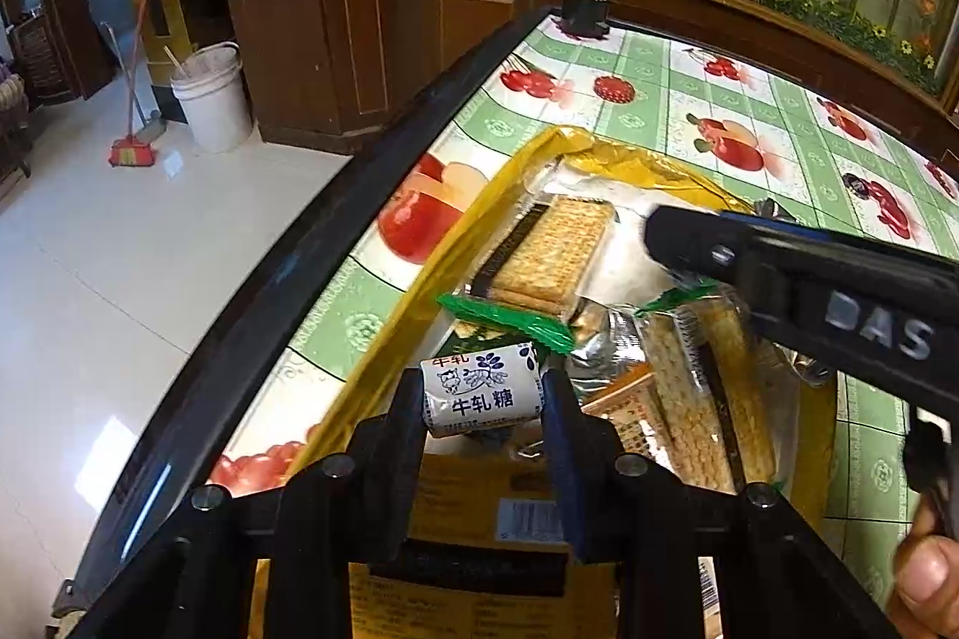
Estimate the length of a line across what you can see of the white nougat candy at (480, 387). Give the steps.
Actual size ~ 2.1 cm
Edges: (474, 352), (488, 429)
Size in the image = sqrt((488 - 474)**2 + (429 - 352)**2) = 78 px
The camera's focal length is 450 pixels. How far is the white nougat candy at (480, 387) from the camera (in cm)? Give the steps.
Distance from the camera = focal length * actual size / size in the image = 450 * 2.1 / 78 = 12.1 cm
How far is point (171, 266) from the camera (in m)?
1.183
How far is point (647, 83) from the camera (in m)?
0.414
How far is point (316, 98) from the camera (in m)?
1.370
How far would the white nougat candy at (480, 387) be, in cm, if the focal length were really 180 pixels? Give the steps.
Distance from the camera = focal length * actual size / size in the image = 180 * 2.1 / 78 = 4.8 cm
